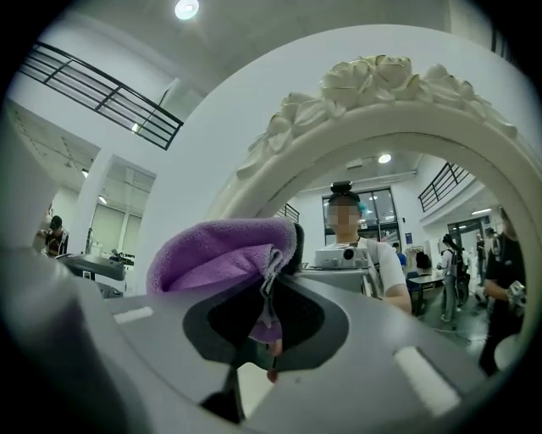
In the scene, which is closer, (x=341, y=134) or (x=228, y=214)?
(x=341, y=134)

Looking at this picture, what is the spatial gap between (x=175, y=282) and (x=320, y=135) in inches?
7.17

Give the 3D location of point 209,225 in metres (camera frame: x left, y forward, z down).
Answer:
(0.051, 0.100, 0.010)

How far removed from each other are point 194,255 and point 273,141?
5.00 inches

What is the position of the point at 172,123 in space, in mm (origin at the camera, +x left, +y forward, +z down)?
(2058, 1952, -1879)

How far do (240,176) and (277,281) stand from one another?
0.345ft

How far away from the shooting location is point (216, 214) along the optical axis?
138 millimetres

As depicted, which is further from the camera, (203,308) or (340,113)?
(340,113)

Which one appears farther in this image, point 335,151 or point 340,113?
point 335,151

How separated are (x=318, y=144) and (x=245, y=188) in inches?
3.21

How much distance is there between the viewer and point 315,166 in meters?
0.120

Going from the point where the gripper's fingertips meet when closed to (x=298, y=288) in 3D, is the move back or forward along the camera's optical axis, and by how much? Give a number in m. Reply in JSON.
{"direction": "back", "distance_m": 0.030}

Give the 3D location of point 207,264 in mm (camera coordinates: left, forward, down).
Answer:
(53, 98, 44)

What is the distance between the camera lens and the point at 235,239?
4.11 inches

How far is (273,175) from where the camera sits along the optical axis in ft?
0.397

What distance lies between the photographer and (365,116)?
8.0 centimetres

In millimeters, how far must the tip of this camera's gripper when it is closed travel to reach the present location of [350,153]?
141

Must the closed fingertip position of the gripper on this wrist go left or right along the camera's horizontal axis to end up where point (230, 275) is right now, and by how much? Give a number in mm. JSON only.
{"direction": "left", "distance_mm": 26}

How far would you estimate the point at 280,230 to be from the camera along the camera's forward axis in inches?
4.39

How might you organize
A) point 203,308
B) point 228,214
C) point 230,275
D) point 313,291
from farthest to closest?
point 228,214, point 230,275, point 313,291, point 203,308

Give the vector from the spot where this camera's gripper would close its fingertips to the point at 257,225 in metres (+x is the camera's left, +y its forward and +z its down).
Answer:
(0.004, 0.002, -0.043)

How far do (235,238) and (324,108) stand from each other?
140 millimetres

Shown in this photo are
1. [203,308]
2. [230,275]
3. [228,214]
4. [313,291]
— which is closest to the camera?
[203,308]

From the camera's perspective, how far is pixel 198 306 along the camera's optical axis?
5.1 centimetres

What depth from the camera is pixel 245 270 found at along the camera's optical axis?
9.8cm

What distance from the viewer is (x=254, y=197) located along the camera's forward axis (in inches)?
5.04

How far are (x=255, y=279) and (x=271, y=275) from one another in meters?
0.014
